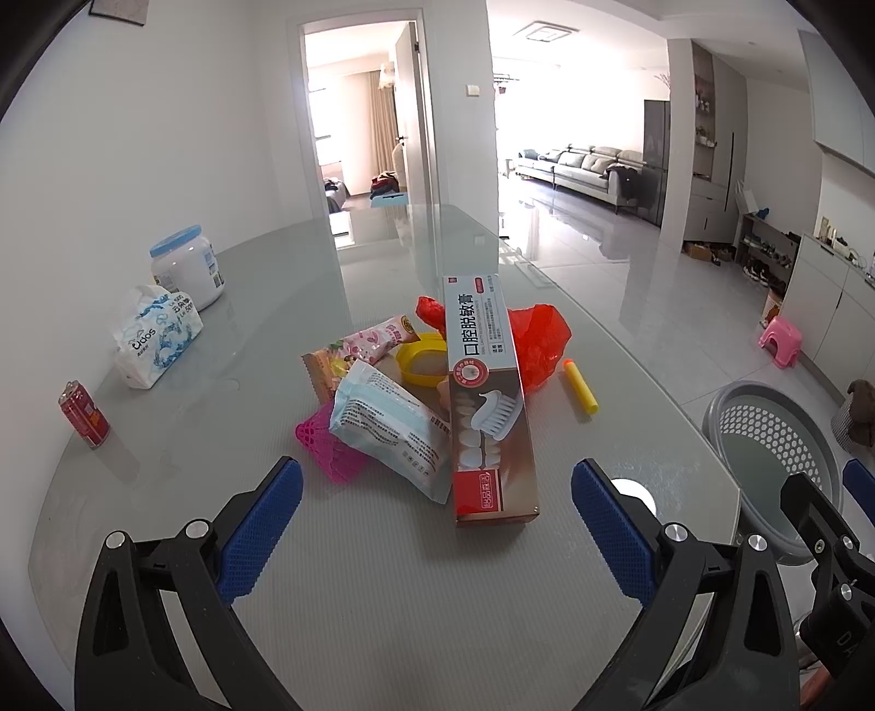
- How wide is the long toothpaste box located at (493, 458), so I know how far to open the claw in mm? Reply in plain English.
- 51 mm
- The blue lid located at (190, 233) to the red bag located at (542, 334), how far in mm? Reply in plain English.
- I'd say 643 mm.
- Of the red bag located at (542, 334) and the long toothpaste box located at (493, 458), which sits deeper in the scene? Reply in plain English.
- The red bag, it's more distant.
